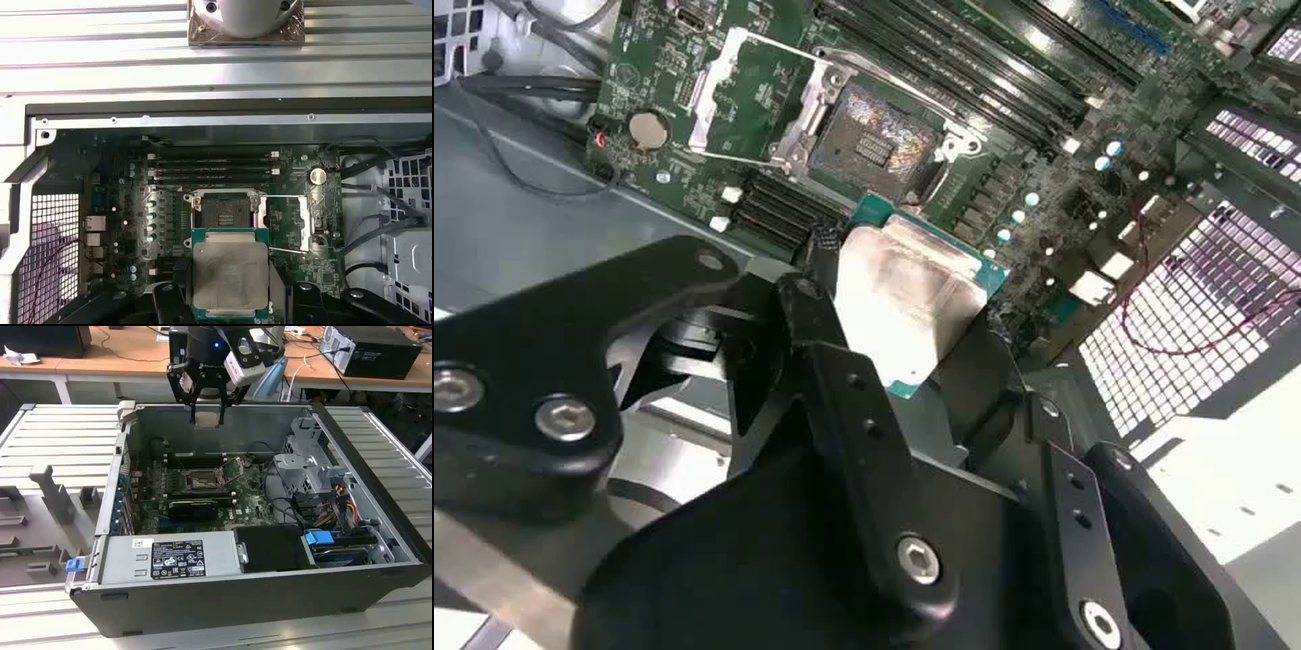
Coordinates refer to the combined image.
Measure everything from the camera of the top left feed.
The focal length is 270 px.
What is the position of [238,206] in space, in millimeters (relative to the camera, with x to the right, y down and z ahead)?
(29, 51, 326)

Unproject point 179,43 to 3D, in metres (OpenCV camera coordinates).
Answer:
(-0.048, -0.171, 0.373)

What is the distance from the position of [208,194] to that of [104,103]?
0.176 meters

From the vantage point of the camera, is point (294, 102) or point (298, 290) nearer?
point (298, 290)

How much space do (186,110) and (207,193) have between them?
15.9cm

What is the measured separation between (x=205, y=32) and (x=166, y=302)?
351 mm

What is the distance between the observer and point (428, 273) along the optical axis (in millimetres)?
240

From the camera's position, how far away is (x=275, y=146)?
1.089ft

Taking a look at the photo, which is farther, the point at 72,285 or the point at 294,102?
the point at 72,285

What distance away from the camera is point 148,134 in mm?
283

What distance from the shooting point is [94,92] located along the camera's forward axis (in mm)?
368

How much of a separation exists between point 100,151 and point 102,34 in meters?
0.190

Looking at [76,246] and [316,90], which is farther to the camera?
[316,90]

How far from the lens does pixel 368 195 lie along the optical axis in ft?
1.119

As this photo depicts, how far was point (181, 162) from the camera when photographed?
0.333m

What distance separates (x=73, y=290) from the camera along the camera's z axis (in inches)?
11.10

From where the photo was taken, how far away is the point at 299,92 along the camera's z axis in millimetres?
358
